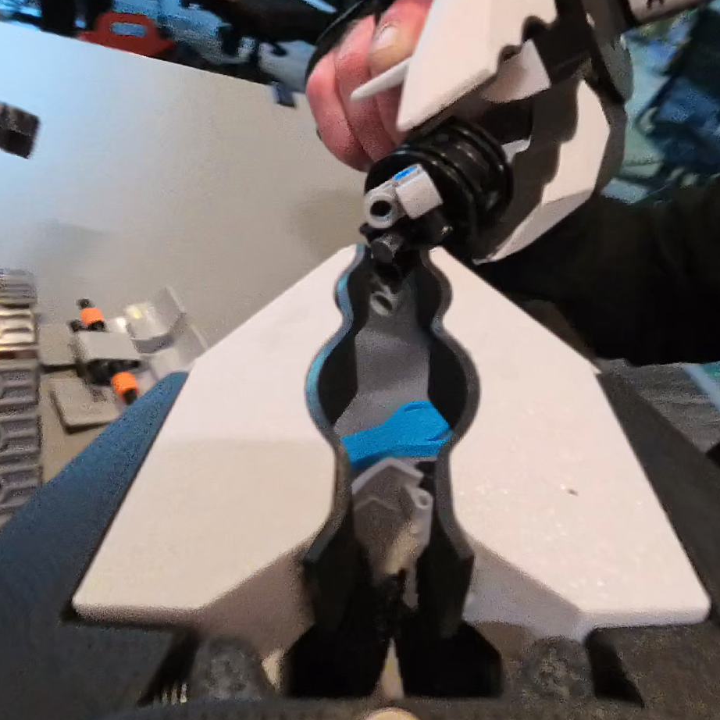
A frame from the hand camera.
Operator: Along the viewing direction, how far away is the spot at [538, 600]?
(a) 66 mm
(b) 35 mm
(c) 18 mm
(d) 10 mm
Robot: a
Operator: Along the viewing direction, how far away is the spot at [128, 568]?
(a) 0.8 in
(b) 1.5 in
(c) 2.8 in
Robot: c
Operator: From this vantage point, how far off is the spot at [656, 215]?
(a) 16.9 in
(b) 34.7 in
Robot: a
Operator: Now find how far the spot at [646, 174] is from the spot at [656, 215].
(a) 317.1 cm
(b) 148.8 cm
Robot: a
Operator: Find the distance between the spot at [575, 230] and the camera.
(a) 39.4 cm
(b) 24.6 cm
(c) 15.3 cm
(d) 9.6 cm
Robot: a
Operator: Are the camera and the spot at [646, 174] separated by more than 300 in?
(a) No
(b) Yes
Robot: a
